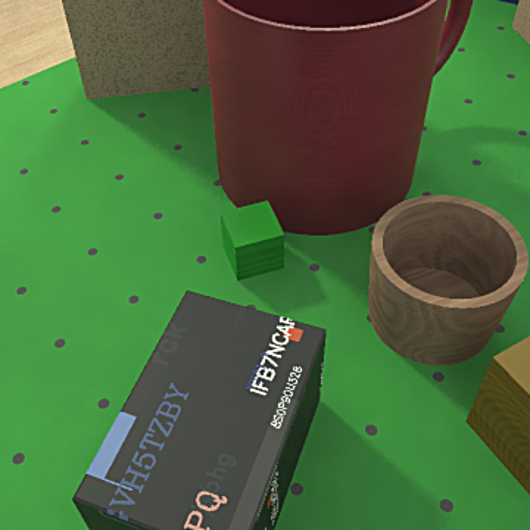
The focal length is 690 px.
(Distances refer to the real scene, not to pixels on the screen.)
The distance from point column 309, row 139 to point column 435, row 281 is 8cm.
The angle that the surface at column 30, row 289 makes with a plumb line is 90 degrees.
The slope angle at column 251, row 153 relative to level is 90 degrees.
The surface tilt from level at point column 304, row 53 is 90 degrees.
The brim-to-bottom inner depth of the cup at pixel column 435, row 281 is 3cm.
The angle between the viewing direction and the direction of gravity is 41 degrees.
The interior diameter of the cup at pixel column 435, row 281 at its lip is 4cm.
